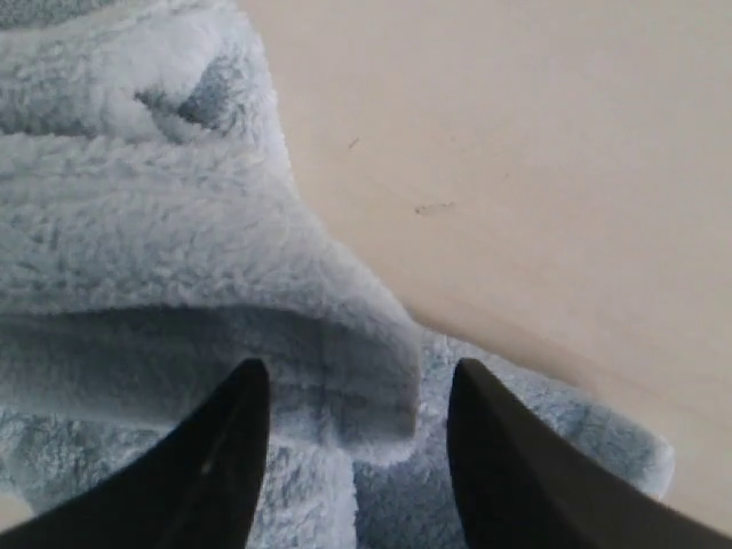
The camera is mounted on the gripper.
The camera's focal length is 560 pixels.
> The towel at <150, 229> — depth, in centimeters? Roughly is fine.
Approximately 10 cm.
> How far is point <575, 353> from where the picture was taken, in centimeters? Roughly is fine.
Approximately 14 cm.
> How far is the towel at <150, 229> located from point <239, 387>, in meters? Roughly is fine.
Approximately 0.03 m.
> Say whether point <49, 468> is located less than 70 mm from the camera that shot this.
Nope.
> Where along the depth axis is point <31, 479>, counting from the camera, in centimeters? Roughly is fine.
Approximately 15 cm.
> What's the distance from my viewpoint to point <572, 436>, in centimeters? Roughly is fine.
Approximately 14 cm.
